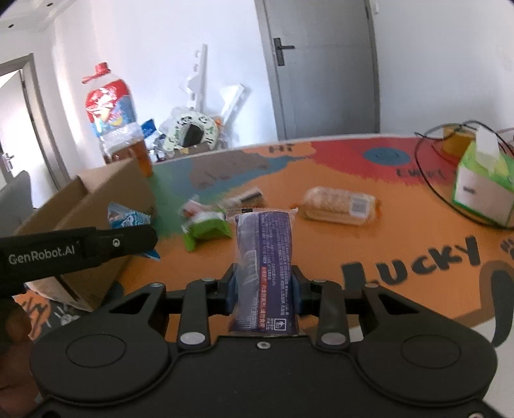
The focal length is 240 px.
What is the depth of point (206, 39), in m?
1.49
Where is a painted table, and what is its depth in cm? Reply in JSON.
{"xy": [321, 244], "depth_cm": 25.4}
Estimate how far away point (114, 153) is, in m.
0.45
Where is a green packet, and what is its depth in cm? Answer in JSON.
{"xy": [207, 230], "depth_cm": 27.6}
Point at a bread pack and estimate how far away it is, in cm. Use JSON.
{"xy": [341, 206], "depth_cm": 26.4}
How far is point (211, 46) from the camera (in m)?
1.53
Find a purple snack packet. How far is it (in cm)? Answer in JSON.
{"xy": [265, 257], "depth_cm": 13.1}
